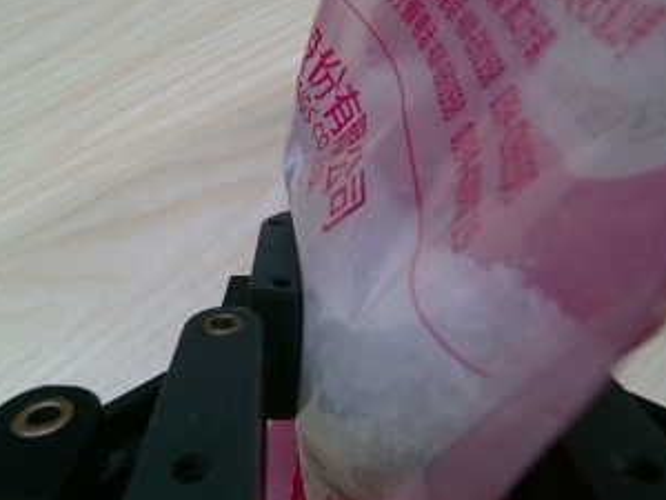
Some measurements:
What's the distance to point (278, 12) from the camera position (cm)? Approx. 21.3 cm.
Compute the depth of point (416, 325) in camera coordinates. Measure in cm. Approx. 6.4 cm.
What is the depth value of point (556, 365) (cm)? Approx. 5.6 cm.
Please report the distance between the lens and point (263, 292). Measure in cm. Approx. 8.4 cm.
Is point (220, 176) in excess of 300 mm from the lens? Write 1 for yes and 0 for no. 0
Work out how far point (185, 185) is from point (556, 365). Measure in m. Approx. 0.132 m.
